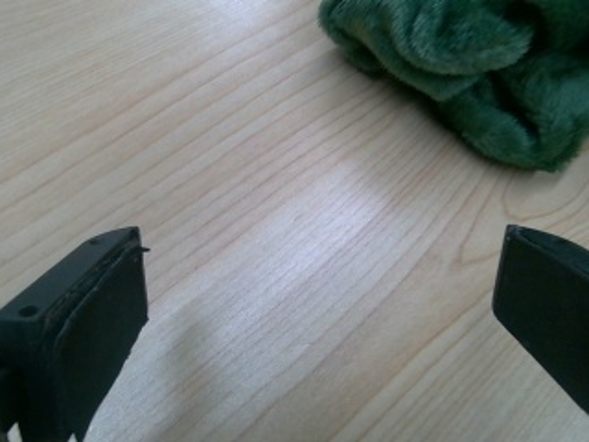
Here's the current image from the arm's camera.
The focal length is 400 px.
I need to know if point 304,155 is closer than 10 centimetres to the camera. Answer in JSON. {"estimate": false}
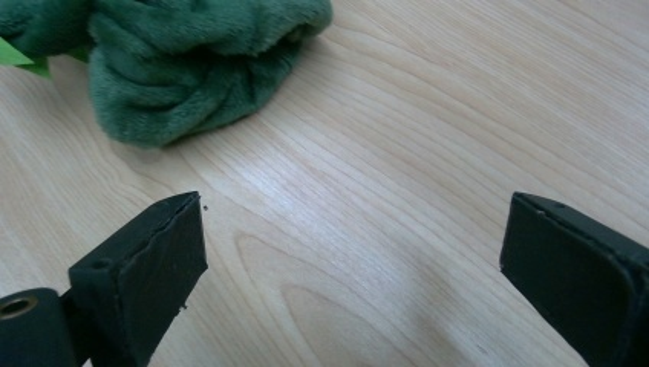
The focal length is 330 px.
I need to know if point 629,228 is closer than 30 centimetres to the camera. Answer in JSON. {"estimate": true}
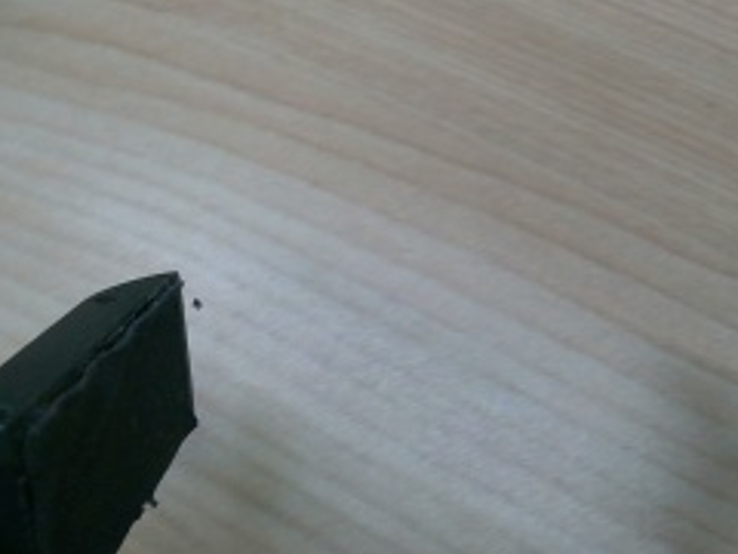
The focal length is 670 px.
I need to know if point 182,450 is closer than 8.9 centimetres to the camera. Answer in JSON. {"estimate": false}
